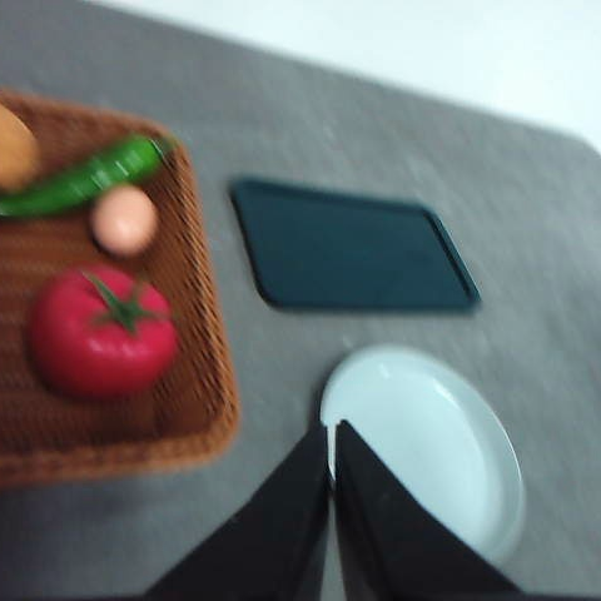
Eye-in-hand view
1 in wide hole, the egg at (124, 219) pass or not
no
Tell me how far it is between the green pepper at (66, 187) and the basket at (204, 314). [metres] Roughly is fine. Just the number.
0.15
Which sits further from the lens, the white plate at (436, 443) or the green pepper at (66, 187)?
white plate
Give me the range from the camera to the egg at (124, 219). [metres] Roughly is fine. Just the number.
0.41
